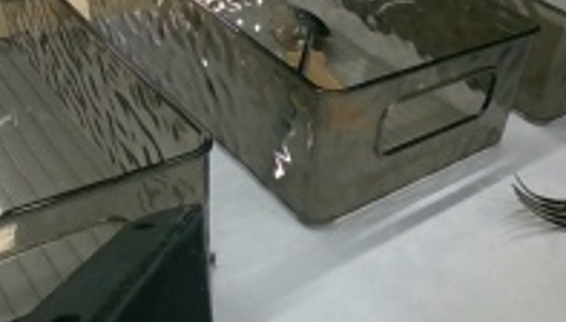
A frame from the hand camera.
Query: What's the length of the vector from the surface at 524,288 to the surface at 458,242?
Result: 40 millimetres
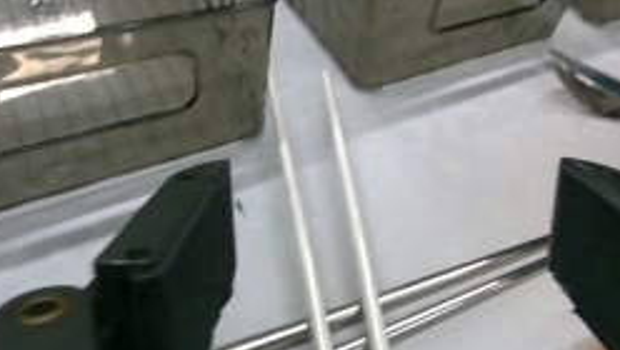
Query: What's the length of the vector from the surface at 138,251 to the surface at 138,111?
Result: 193 millimetres
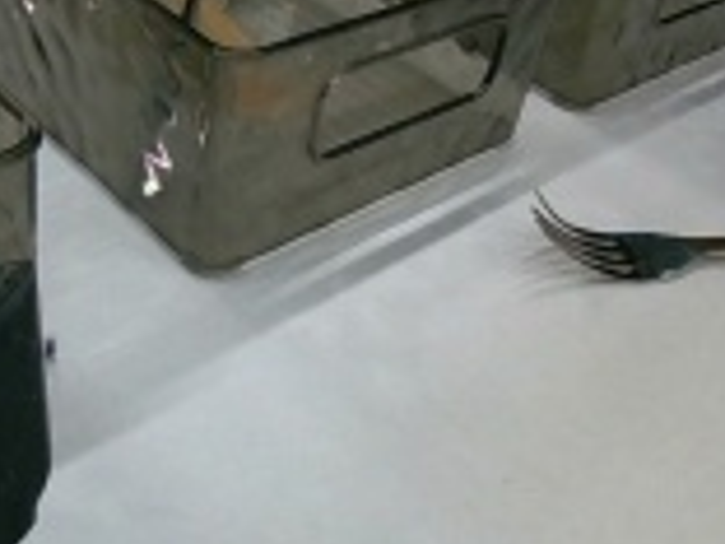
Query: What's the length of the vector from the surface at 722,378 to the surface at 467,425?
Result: 86 millimetres
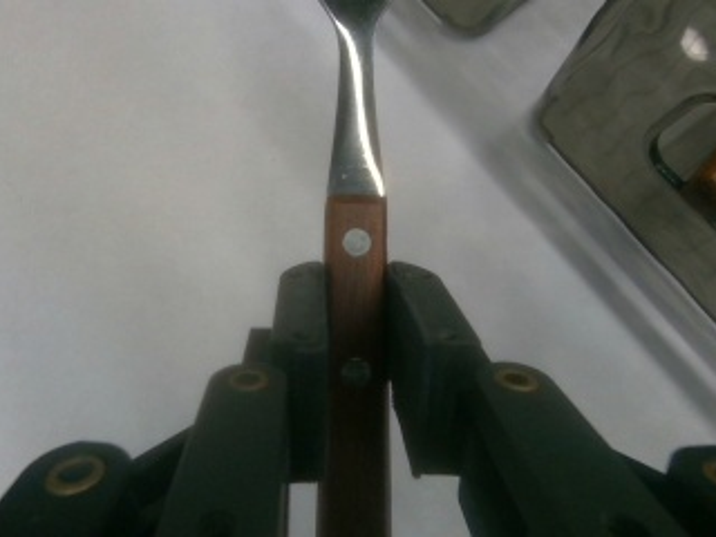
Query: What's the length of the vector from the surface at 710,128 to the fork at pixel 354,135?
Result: 90 millimetres
